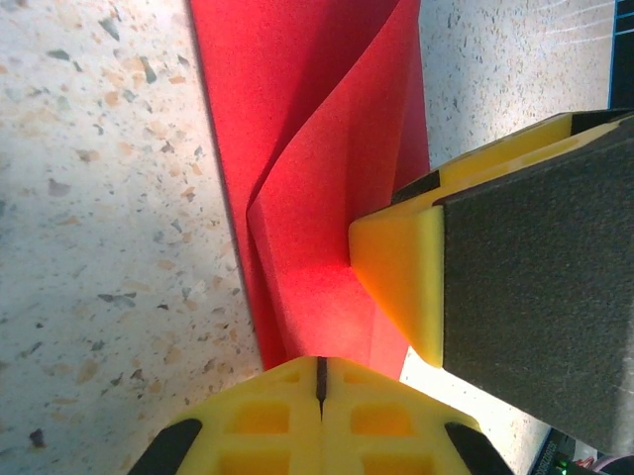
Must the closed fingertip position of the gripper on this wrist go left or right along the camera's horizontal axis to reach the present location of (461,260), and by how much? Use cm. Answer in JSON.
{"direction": "right", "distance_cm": 2.6}

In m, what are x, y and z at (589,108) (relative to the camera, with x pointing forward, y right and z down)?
(0.367, 0.263, -0.124)

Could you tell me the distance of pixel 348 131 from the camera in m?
0.108

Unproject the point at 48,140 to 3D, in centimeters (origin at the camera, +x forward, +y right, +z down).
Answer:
(6.3, -4.4, -1.6)

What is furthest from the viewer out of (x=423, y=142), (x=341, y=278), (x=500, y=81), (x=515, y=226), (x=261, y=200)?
(x=500, y=81)

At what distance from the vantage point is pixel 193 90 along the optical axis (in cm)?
8.0

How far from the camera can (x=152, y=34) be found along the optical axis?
73 millimetres

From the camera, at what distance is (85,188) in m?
0.067

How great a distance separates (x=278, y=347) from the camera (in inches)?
4.02

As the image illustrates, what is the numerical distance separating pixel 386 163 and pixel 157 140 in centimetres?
7.2

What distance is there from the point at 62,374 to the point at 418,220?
7.0cm

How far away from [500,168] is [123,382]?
0.089 m

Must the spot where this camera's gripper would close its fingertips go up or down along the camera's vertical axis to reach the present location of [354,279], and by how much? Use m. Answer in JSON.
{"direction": "up", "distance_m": 0.022}

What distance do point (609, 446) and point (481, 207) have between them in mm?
50

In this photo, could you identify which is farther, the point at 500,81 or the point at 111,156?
the point at 500,81

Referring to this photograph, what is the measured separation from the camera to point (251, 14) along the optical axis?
8.6cm

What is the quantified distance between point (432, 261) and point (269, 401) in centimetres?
4.0

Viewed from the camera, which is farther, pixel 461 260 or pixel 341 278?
pixel 341 278

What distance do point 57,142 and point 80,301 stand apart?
2.8cm

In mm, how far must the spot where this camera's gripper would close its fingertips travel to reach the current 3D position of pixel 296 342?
14

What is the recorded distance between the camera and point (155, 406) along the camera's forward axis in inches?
3.15

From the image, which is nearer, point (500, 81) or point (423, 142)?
point (423, 142)

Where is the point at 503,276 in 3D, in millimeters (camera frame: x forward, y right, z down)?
(69, 33, 7)

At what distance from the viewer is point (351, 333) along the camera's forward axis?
118mm

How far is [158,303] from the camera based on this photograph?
79mm

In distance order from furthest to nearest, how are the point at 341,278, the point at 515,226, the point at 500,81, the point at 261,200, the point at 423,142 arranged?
the point at 500,81
the point at 423,142
the point at 341,278
the point at 261,200
the point at 515,226

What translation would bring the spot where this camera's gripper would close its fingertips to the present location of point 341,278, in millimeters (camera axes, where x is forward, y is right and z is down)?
(18, 6, -22)
